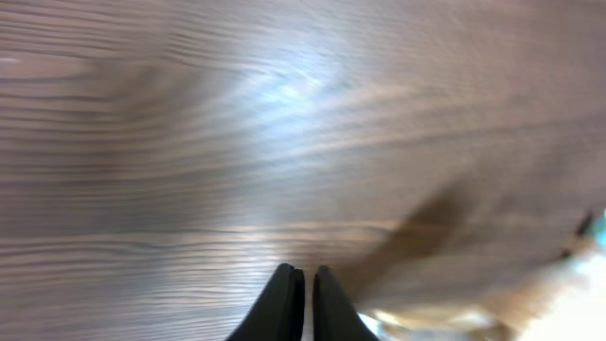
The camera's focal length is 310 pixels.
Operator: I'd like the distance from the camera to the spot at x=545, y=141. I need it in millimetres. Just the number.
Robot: 313
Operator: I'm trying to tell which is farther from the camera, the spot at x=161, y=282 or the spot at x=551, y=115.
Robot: spot at x=551, y=115
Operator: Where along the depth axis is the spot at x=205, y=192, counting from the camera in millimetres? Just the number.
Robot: 237
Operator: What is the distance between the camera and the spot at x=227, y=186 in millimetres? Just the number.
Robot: 240
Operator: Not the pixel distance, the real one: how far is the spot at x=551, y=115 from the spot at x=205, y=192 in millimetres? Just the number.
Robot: 342
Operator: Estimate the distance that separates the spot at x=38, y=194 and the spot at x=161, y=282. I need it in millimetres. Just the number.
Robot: 105
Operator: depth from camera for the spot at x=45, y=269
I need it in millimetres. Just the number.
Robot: 219
